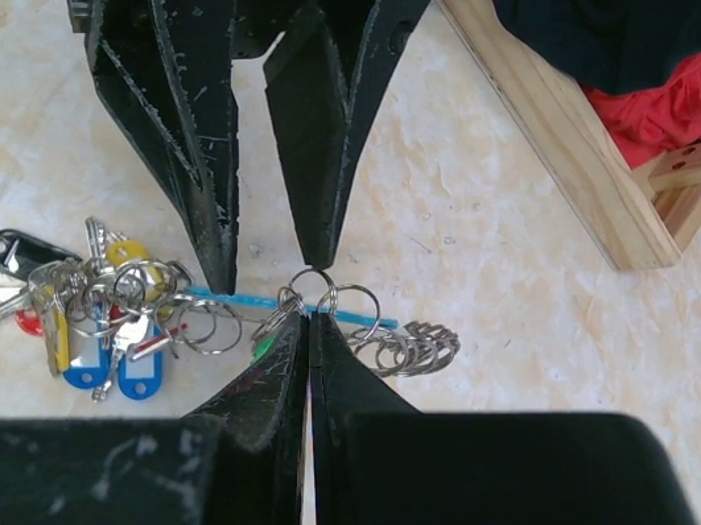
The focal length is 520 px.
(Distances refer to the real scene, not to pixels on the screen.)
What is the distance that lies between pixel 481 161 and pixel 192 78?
12.50 inches

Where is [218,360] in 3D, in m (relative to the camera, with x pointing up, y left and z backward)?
(-0.056, 0.076, -0.293)

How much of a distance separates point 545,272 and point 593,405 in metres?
0.118

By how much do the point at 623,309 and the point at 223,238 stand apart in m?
0.421

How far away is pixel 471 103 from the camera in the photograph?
0.401 m

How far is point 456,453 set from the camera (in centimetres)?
3.3

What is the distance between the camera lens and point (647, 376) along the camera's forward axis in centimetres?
46.8

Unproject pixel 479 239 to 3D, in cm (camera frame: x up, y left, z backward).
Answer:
(1.7, -9.6, -39.1)

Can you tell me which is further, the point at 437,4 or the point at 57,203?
the point at 437,4

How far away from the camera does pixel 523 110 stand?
40.7 cm

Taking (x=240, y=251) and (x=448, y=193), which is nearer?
(x=240, y=251)

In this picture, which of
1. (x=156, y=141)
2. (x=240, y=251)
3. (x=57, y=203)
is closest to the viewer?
(x=156, y=141)

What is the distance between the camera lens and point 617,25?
34.0cm

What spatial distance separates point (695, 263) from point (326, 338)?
525mm

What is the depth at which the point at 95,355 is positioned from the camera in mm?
261

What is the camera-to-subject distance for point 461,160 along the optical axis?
390 mm

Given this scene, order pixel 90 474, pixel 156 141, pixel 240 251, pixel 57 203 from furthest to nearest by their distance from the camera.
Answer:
pixel 240 251 > pixel 57 203 > pixel 156 141 > pixel 90 474

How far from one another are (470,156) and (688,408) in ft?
1.060

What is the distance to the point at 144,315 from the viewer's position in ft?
0.891

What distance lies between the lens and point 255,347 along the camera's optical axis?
289 millimetres

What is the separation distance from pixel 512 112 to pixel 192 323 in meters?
0.296

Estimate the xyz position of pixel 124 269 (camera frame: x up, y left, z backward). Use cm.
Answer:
(-0.4, 11.7, -26.3)
